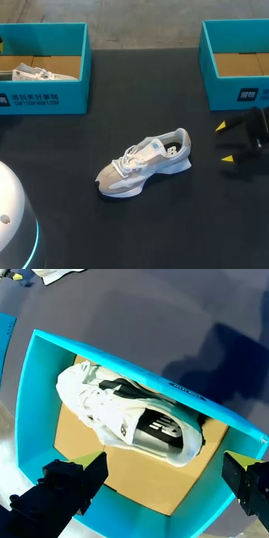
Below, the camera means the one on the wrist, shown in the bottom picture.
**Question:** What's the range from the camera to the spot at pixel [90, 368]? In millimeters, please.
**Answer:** Depth: 264 mm.

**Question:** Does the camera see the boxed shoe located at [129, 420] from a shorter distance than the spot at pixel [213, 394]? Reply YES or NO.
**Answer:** YES

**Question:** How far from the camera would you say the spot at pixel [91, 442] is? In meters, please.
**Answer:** Depth: 0.361 m.

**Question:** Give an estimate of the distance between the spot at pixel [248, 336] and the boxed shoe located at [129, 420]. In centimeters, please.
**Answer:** I'd say 26.5 cm.

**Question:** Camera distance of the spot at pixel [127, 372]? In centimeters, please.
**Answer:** 16.8 cm.

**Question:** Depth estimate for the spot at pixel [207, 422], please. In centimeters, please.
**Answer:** 27.6 cm, roughly.

